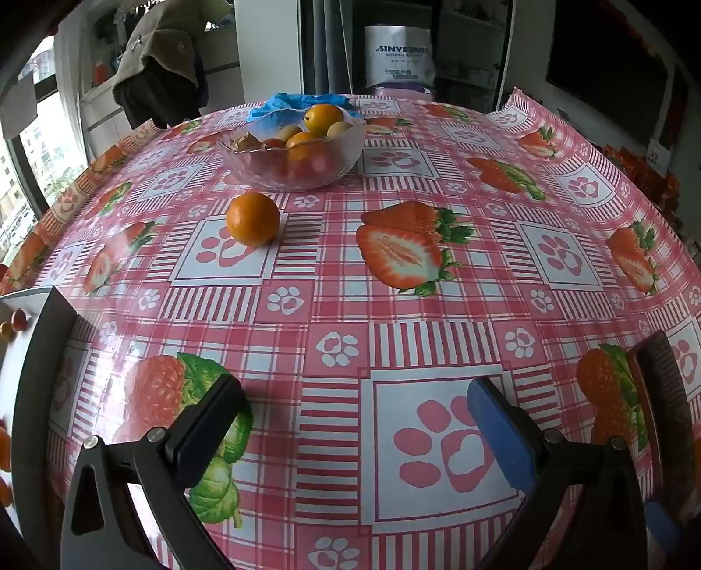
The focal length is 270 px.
<question>does the spot at pixel 511,160 sit closer to the lens than the glossy tablecloth at 332,280 does</question>
<answer>No.</answer>
<question>State how much farther from the camera the spot at pixel 528,247 is than the spot at pixel 504,364. In centimeters, please. Answer in a sentence.</question>
<answer>The front-to-back separation from the spot at pixel 504,364 back to the spot at pixel 528,247 is 5.3 cm.</answer>
<question>Measure the glossy tablecloth at 332,280 to the spot at pixel 528,247, straight line. In centimeters, please. Answer in a sentence.</question>
<answer>From the glossy tablecloth at 332,280 to the spot at pixel 528,247 it is 14.9 cm.</answer>
<question>How far does the camera sit from the spot at pixel 280,254 (centimeters)? Answer in a sentence.</question>
<answer>By my estimate, the spot at pixel 280,254 is 16.4 cm from the camera.</answer>
<question>Any idea how far the spot at pixel 430,486 is from the spot at pixel 511,160 (centimeters)? Answer in a sentence.</question>
<answer>As the crow flies, the spot at pixel 430,486 to the spot at pixel 511,160 is 36.0 cm.</answer>
